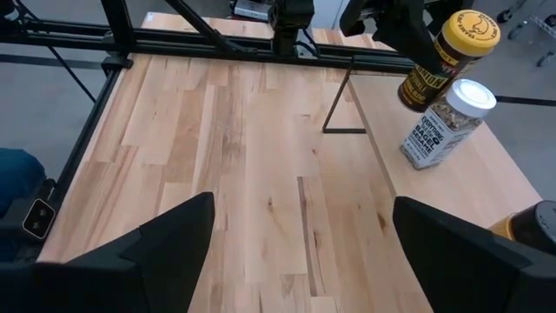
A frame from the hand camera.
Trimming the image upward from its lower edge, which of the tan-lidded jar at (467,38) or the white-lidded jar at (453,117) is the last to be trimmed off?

the tan-lidded jar

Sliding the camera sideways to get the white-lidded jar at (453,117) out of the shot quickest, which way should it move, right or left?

left

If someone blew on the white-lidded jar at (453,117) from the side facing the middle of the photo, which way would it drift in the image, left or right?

right

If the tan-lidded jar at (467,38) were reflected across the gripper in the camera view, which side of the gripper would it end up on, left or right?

left

